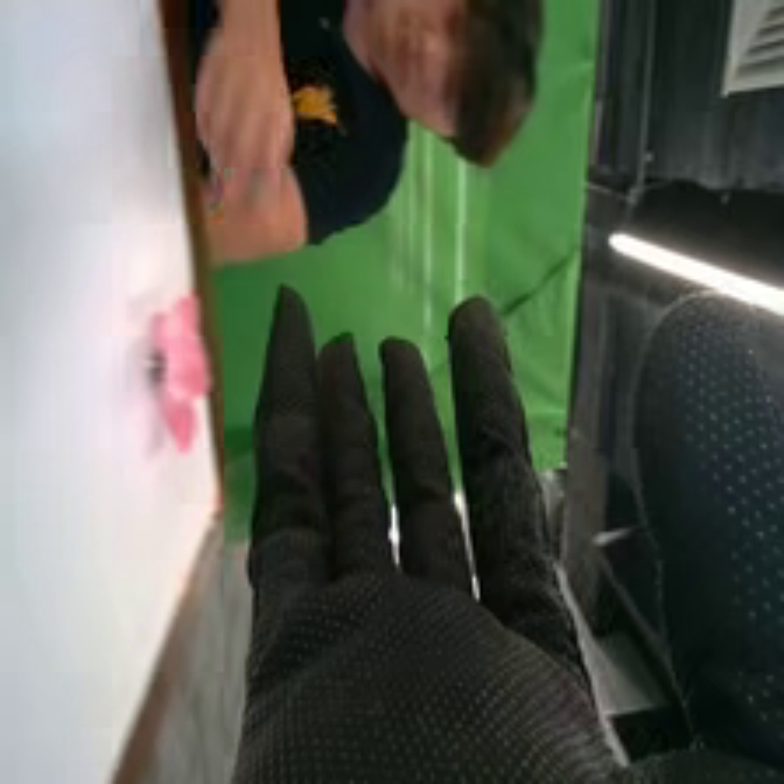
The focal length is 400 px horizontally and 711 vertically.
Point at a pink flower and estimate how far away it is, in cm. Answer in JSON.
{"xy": [180, 365], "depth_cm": 32.3}
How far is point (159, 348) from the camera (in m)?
0.328
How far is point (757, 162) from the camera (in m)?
1.696
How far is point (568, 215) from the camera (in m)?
1.466
